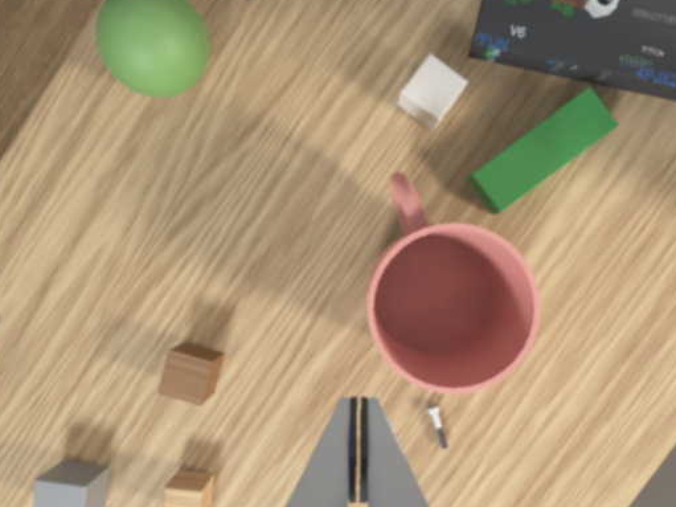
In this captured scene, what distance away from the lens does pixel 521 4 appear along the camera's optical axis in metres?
0.32

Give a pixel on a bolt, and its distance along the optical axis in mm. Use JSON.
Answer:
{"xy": [437, 422], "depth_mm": 342}

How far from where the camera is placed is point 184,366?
0.33m

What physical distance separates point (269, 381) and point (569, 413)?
209mm

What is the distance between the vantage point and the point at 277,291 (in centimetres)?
35.5

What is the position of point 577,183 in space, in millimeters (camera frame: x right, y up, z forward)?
(162, 47, 343)

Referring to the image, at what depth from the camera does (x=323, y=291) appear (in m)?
0.35

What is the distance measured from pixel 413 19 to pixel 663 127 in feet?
0.60

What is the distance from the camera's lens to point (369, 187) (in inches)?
13.80

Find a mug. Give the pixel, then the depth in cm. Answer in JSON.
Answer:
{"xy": [450, 301], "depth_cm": 34.4}

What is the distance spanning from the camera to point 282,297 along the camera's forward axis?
35.5cm

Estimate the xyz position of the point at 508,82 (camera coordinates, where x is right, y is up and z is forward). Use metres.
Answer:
(0.116, 0.115, 0.345)

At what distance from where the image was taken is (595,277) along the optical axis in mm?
342

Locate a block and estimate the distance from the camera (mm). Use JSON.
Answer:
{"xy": [191, 373], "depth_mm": 328}

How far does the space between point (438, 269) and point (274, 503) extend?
0.20m

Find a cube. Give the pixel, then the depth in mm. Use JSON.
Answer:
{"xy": [431, 92], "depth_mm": 318}

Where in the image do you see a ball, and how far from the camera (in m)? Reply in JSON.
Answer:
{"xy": [151, 40], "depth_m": 0.294}

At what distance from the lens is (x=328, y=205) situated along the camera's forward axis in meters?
0.35
